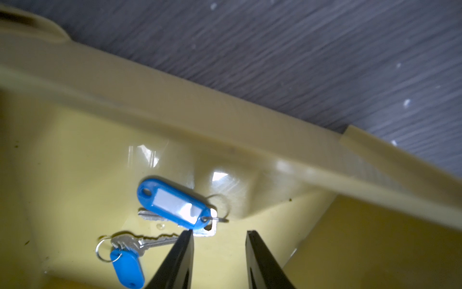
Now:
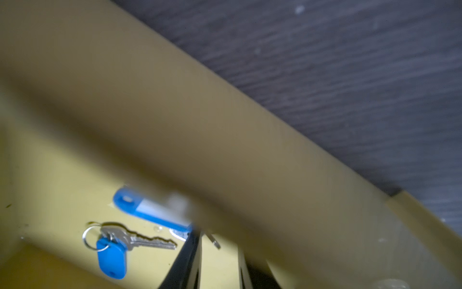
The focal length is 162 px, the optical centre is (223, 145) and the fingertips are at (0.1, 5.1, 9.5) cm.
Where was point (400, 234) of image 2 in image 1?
[364, 167]
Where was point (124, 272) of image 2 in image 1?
[143, 281]
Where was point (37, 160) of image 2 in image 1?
[48, 188]
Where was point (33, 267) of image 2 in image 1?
out of view
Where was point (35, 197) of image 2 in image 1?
[52, 227]
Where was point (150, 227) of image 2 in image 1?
[153, 227]
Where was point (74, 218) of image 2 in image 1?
[87, 237]
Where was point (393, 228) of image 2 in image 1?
[356, 163]
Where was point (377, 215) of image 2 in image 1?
[338, 154]
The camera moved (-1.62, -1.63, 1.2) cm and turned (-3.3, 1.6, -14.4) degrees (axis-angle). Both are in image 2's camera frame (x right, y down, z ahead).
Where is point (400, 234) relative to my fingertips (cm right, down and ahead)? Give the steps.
In image 1: (364, 167)
Lens distortion: small
Corrected for the turn = (364, 167) rotated by (3.3, -1.6, 14.4) degrees = (346, 190)
Shift in x = 346 - 400 = -54 px
Pixels from centre = 346 - 223 = 123 px
Depth = (focal length · move right - pixels from centre · move ahead) / shift = (162 · (-1.62) - 123 · 1.2) / (-54) = (-262.44 - 147.6) / (-54) = -410.04 / (-54) = 7.6 cm
Right of the camera ≈ 8.3 cm
Down from the camera ≈ 3.9 cm
From the fingertips = (right, down, depth) - fingertips = (8.3, 3.9, 7.6) - (0.1, 5.1, 9.5) = (8.2, -1.2, -1.9) cm
Between the fingers? no
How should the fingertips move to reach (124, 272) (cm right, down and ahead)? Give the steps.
In image 1: (143, 281)
Lens distortion: small
Corrected for the turn = (143, 281) rotated by (3.3, -1.6, 14.4) degrees = (111, 244)
Shift in y = 244 - 272 = -28 px
Pixels from centre = 244 - 145 = 99 px
Depth = (focal length · move down - pixels from centre · move ahead) / shift = (162 · (-1.63) - 99 · 1.2) / (-28) = (-264.06 - 118.8) / (-28) = -382.86 / (-28) = 13.7 cm
Right of the camera ≈ -8.4 cm
Down from the camera ≈ 10.1 cm
From the fingertips = (right, down, depth) - fingertips = (-8.4, 10.1, 13.7) - (0.1, 5.1, 9.5) = (-8.5, 5.0, 4.2) cm
Between the fingers? no
